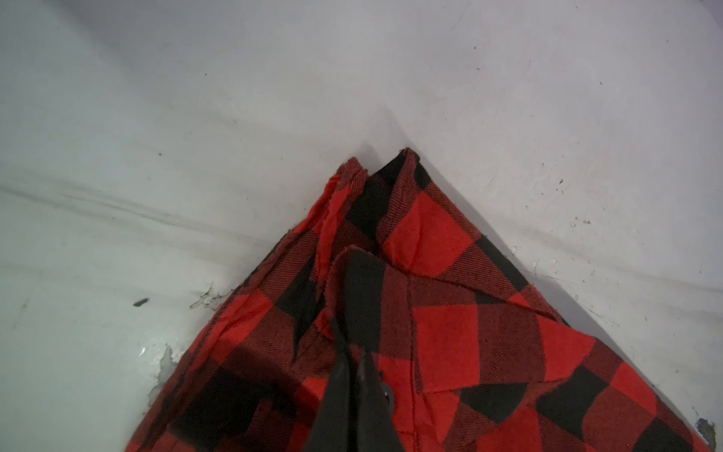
Distance of the spot at pixel 467,328 from the lens? Use m. Return JSON. -> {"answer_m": 0.128}
How far is the spot at pixel 78,224 from the spot at pixel 467,328? Use m. Return JSON. -> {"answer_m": 0.196}
How much distance separates the camera from the spot at pixel 641,119? Use m. Return JSON. -> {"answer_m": 0.200}
Can you tell how far the spot at pixel 135,166 is from the camera? Use m. Return JSON. -> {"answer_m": 0.128}
Depth to the spot at pixel 534,372, please. Use m. Return JSON. -> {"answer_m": 0.132}
I want to know how far the spot at pixel 641,119 is from the spot at pixel 135,166. Use m. Return JSON. -> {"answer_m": 0.348}
